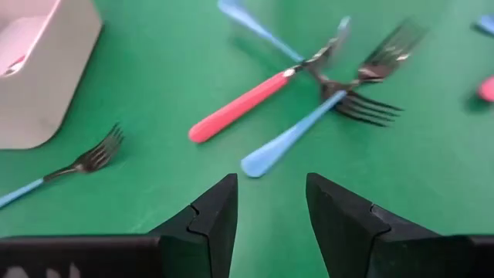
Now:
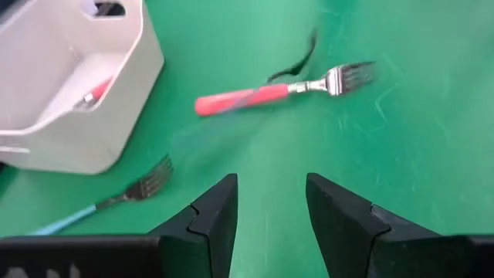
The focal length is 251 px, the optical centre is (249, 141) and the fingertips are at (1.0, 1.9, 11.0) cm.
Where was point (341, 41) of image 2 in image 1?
out of view
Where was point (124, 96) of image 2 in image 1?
[54, 62]
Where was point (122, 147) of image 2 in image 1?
[61, 118]
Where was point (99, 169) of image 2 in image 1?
[36, 143]
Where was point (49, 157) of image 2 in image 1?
out of view
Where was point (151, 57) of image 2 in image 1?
[84, 17]
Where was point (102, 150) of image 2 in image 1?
[38, 121]
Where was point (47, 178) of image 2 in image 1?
out of view
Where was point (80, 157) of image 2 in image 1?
[9, 129]
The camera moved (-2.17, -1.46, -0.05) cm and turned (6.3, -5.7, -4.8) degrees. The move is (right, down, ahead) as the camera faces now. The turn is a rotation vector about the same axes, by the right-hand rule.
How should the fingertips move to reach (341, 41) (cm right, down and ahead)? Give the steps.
In image 1: out of view, so can't triangulate
Depth by eye ≈ 30.6 cm
Right of the camera = (x - centre x) * depth / focal length = (341 - 249) * 30.6 / 251 = 11.2 cm
Down from the camera = (y - centre y) * depth / focal length = (41 - 141) * 30.6 / 251 = -12.2 cm
From the fingertips = (right, down, depth) - fingertips = (11.2, -12.2, 30.6) - (1.0, 1.9, 11.0) = (10.2, -14.1, 19.6) cm
If I closed now, would that point be between the fingertips? no
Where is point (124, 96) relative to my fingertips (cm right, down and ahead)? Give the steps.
In image 1: (54, 62)
Lens distortion: small
With the camera's turn undone = (54, 62) rotated by (-6.3, 5.7, 4.8) degrees = (102, 82)
Disparity in x = 102 - 124 = -22 px
Pixels from centre = 102 - 249 = -147 px
Depth = (focal length * move right - pixels from centre * move ahead) / disparity = (251 * (-2.17) - (-147) * (-0.05)) / (-22) = (-544.67 - 7.35) / (-22) = -552.02 / (-22) = 25.1 cm
Right of the camera = (x - centre x) * depth / focal length = (124 - 249) * 25.1 / 251 = -12.5 cm
Down from the camera = (y - centre y) * depth / focal length = (96 - 141) * 25.1 / 251 = -4.5 cm
From the fingertips = (right, down, depth) - fingertips = (-12.5, -4.5, 25.1) - (1.0, 1.9, 11.0) = (-13.5, -6.4, 14.1) cm
If I closed now, would that point be between the fingertips? no
